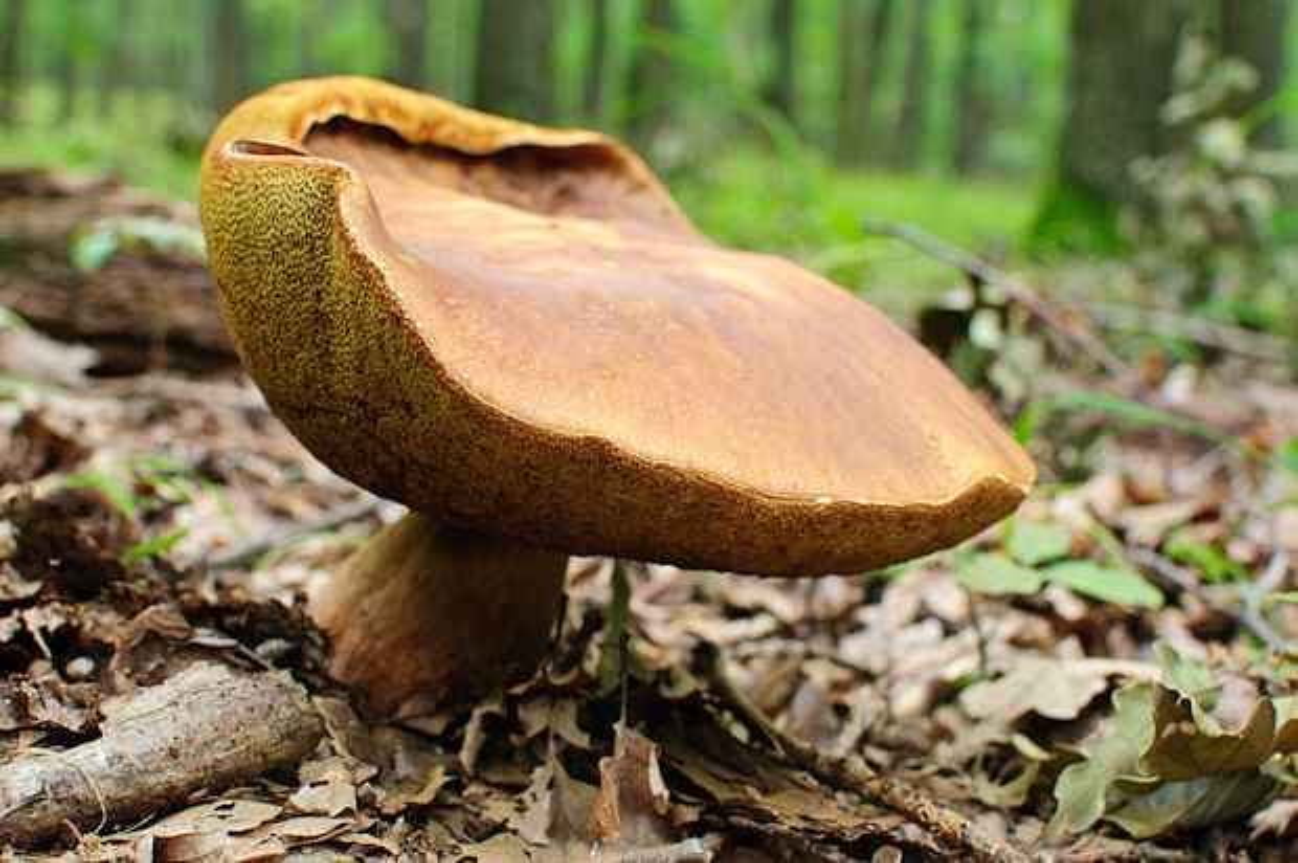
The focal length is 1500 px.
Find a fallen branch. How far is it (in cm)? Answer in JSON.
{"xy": [1018, 298], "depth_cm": 44.1}
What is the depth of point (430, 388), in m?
0.229
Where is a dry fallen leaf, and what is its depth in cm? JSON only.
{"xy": [631, 794], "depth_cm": 26.0}
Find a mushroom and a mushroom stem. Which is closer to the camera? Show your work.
Mushroom: pixel (560, 380), depth ≈ 23.3 cm
Mushroom stem: pixel (438, 612), depth ≈ 28.9 cm
Comparison: 23.3 < 28.9
Answer: mushroom
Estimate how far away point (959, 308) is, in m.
0.430
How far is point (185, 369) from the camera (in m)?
0.499
